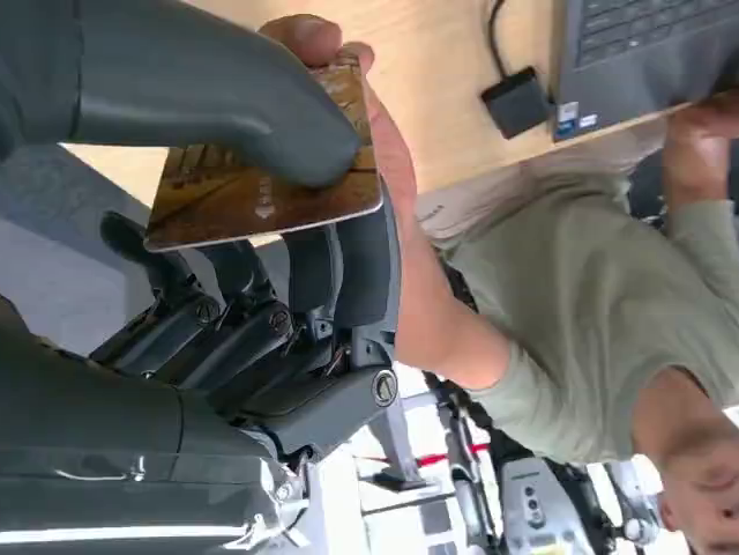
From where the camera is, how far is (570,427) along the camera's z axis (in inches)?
25.23

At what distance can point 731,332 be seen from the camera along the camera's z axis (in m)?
0.65

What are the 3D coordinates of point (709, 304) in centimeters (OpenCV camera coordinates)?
(46.1, 3.7, 65.3)

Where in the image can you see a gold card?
(258,191)

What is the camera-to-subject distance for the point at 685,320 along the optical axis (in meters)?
0.64

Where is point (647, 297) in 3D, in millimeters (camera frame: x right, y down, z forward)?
(375, 27, 655)

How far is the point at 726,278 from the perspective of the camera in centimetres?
66.5

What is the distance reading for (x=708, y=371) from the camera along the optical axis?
2.062 ft

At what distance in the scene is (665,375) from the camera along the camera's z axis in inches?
24.26

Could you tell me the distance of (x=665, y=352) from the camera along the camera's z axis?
62.4 centimetres

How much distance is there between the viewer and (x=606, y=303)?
0.67m
